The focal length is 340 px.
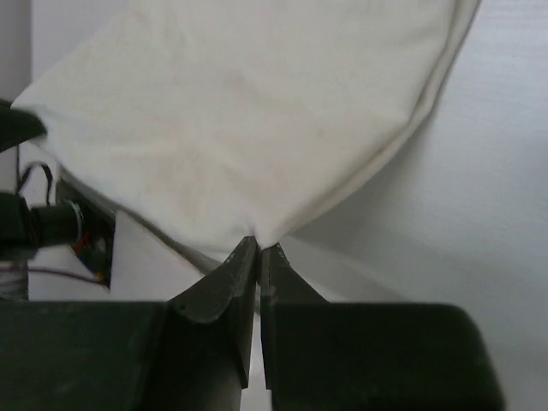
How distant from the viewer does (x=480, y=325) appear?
0.187 meters

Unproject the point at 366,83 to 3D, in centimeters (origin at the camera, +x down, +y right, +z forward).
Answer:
(-7.6, 5.6, 20.1)

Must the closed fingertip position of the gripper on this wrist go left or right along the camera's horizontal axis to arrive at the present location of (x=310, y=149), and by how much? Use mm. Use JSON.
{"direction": "right", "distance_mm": 29}

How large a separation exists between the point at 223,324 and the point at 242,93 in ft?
0.719

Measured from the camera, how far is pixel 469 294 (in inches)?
7.41

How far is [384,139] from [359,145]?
15 millimetres

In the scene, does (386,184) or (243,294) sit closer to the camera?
(243,294)

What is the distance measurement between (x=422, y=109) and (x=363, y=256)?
3.88 inches

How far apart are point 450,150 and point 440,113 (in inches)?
0.84

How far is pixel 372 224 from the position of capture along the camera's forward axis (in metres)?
0.219

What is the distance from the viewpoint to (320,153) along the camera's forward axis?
0.208 meters

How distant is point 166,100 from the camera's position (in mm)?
286

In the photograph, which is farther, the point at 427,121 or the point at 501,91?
the point at 427,121

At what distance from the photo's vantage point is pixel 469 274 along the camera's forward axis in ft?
0.613

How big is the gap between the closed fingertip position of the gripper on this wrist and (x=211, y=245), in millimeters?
58

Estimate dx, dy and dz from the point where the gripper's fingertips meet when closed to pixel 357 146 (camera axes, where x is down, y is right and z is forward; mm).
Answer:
(-54, 55, 47)

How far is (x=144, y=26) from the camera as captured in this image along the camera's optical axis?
0.300m

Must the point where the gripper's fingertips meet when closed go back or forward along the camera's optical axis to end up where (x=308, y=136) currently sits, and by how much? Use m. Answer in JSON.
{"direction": "forward", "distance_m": 0.069}

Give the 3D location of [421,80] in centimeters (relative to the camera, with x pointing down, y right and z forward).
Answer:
(-7.2, 8.1, 18.3)

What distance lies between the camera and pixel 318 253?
24.8 cm

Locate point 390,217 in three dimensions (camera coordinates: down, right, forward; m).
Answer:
(0.004, 0.073, 0.211)

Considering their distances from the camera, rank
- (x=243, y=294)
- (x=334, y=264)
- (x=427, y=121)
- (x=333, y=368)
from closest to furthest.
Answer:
(x=333, y=368)
(x=243, y=294)
(x=427, y=121)
(x=334, y=264)

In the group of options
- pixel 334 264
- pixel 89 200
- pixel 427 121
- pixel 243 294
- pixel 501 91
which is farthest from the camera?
pixel 89 200

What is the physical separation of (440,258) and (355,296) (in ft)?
0.210

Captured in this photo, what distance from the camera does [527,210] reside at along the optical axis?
16.7 cm

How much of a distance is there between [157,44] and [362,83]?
0.194 metres

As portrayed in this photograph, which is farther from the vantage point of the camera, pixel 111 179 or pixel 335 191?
pixel 111 179
